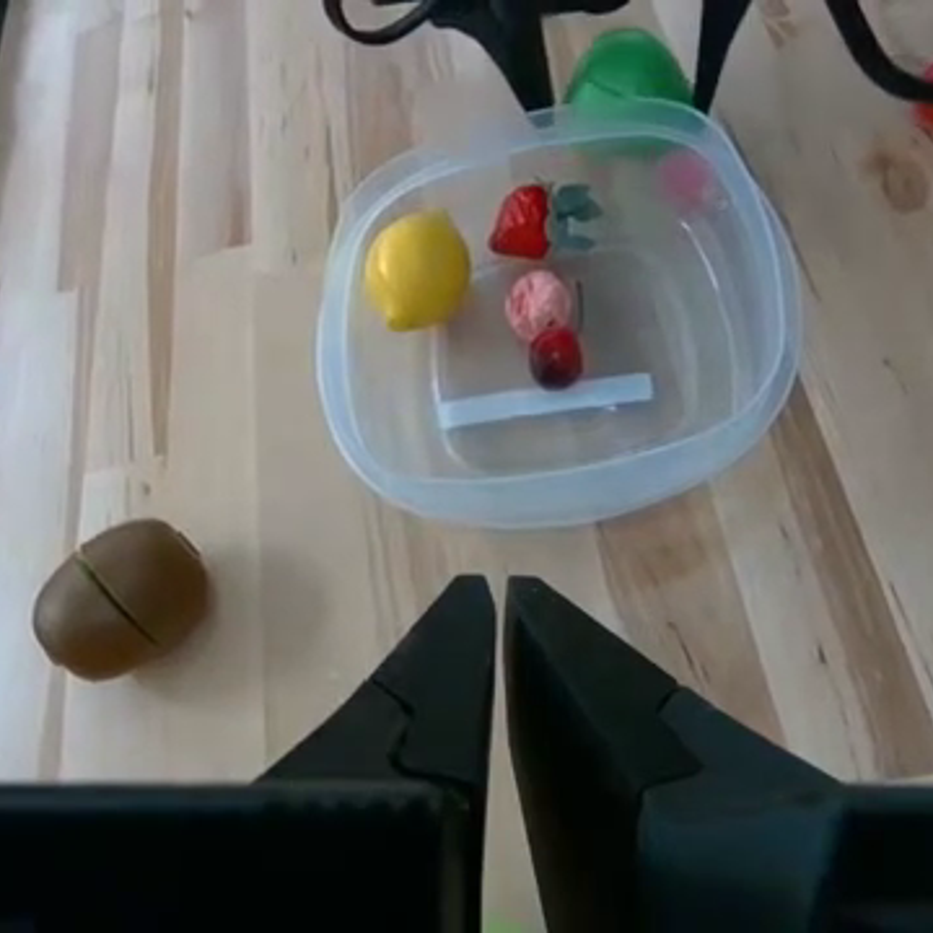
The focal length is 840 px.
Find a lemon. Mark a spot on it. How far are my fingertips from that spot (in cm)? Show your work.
Where the fingertips would meet: at (512, 620), depth ≈ 11.0 cm
Lemon: at (415, 273), depth ≈ 34.2 cm
Forward = object depth - fingertip depth = 34.2 - 11.0 = 23.2 cm
Right of the fingertips ≈ -1.8 cm
Down from the fingertips ≈ -10.1 cm
Total distance = √(forward² + right² + down²) = √(23.2² + (-1.8)² + (-10.1)²) = 25.4 cm
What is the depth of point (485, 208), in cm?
36.7
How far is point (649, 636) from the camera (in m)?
0.29
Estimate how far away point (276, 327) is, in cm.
38.4
